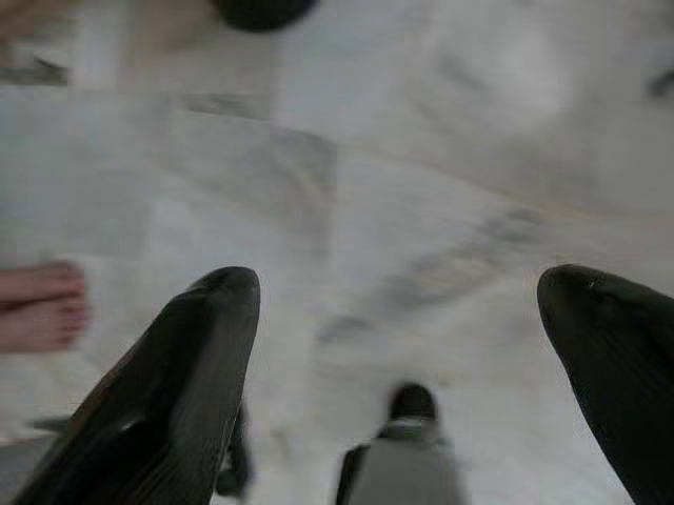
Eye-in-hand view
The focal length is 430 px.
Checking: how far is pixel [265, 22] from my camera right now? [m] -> 0.801
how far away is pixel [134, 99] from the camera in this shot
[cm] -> 83.1
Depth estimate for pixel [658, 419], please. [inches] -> 2.5
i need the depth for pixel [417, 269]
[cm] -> 64.2
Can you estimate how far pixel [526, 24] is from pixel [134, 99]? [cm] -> 74.5
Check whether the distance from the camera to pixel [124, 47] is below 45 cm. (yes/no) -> no
